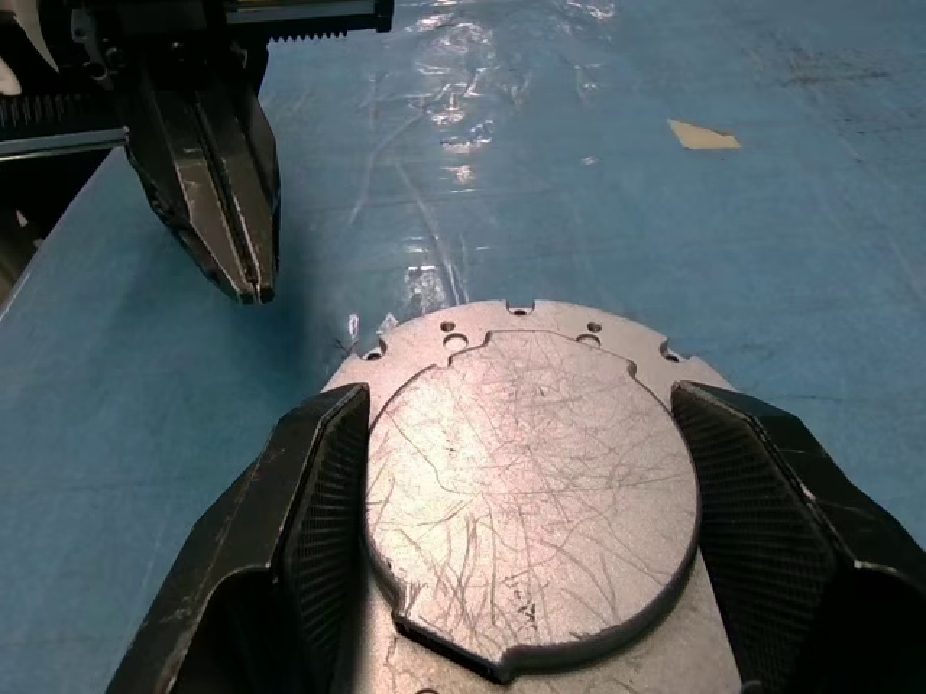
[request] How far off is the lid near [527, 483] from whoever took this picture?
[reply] Looks like 8.7 centimeters.
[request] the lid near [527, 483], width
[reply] 5.1 centimeters, roughly.
